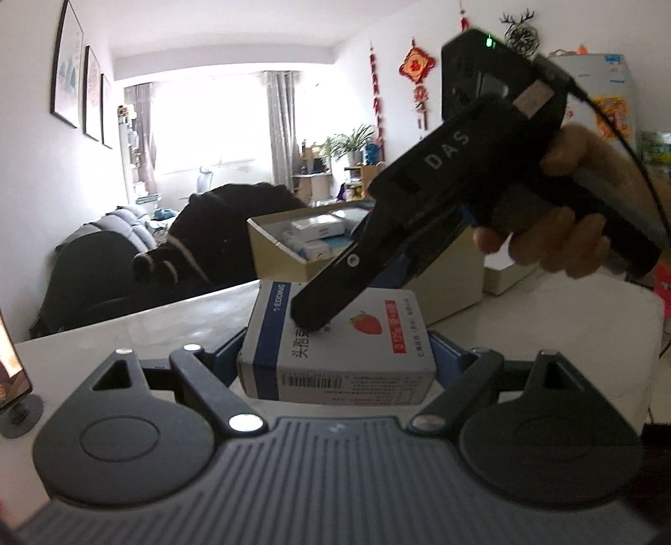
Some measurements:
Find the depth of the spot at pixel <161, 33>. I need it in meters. 2.21 metres
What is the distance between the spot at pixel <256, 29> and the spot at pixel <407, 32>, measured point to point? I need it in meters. 1.68 metres
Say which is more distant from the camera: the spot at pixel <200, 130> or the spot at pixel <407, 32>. the spot at pixel <200, 130>
